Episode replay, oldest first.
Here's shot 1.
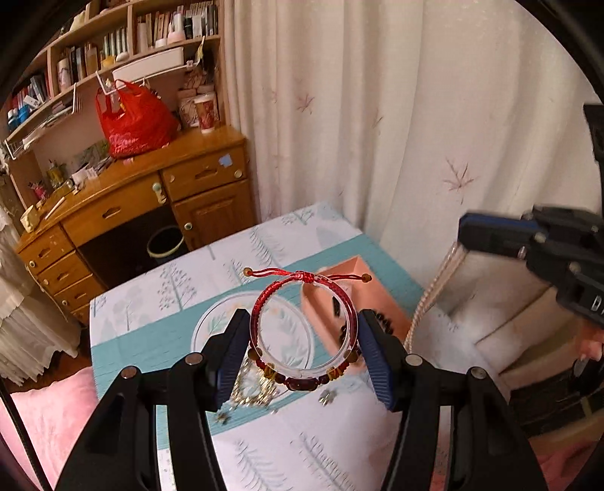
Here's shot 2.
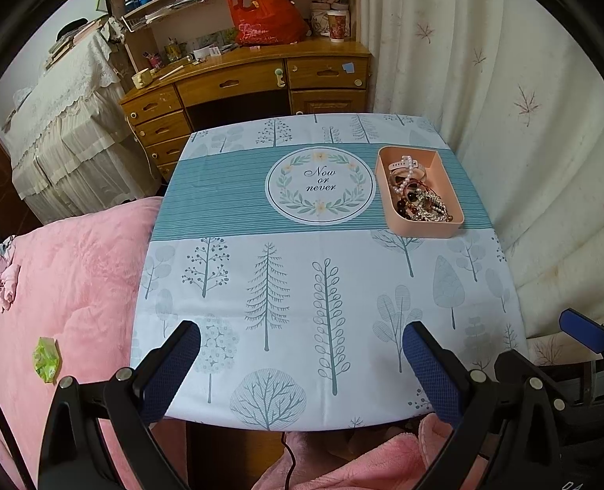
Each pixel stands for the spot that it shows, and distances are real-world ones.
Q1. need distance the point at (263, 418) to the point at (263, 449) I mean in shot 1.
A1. 5 cm.

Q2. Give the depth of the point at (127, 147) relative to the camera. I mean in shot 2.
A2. 102 cm.

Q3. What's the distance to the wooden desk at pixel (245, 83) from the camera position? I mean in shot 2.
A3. 85 cm.

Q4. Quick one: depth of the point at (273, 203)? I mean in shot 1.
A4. 86 cm.

